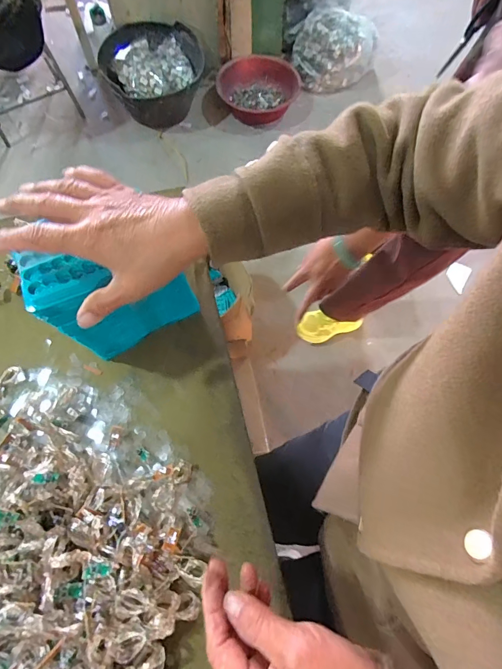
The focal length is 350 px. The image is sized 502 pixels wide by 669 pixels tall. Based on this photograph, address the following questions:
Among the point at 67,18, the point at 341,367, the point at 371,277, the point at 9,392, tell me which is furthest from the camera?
the point at 67,18

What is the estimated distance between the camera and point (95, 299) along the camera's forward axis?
0.952 feet

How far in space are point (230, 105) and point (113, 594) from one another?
175.4 cm

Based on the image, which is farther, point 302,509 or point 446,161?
point 302,509

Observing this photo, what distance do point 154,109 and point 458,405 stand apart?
161.8 centimetres

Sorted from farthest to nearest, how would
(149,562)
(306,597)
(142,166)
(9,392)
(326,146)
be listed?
(142,166)
(306,597)
(9,392)
(149,562)
(326,146)

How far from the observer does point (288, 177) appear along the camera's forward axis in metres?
0.268

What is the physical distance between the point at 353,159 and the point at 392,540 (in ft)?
0.894

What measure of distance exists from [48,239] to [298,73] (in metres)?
1.779

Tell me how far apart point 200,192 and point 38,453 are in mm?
299

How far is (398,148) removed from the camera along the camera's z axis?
27.2 centimetres

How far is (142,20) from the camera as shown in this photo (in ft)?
4.558

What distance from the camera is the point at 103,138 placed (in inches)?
57.36

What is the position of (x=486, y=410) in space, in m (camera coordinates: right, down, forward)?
(0.122, 0.040, 0.182)

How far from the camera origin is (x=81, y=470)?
0.332 m

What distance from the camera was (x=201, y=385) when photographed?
406 millimetres

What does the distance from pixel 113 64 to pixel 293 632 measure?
5.776ft

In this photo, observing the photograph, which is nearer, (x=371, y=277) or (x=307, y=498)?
(x=307, y=498)

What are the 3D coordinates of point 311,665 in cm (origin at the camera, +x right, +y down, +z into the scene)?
(3.7, 20.1, 21.4)

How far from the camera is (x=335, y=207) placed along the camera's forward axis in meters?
0.295

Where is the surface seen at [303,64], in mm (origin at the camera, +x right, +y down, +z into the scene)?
(238, -1216, 1580)

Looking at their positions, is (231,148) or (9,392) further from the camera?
(231,148)

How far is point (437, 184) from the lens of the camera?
0.826 feet
